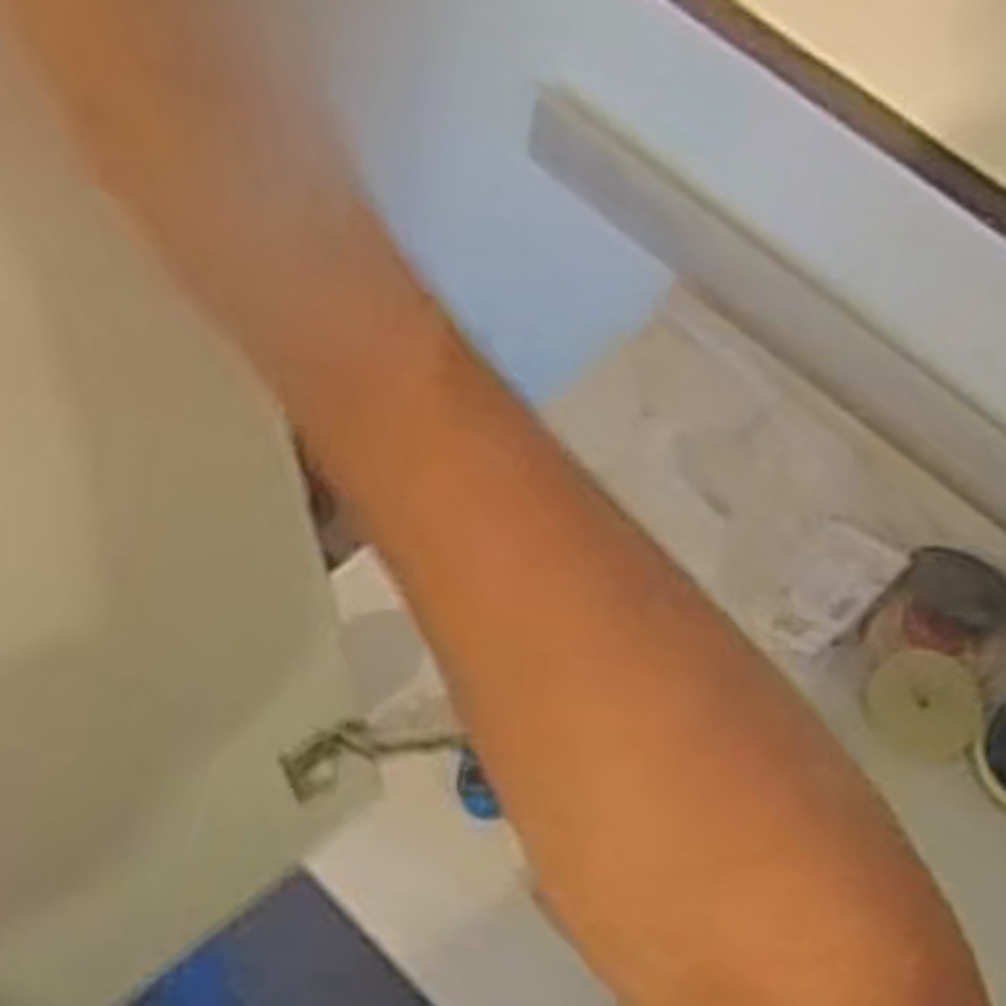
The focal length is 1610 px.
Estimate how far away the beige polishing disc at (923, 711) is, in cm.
115.1
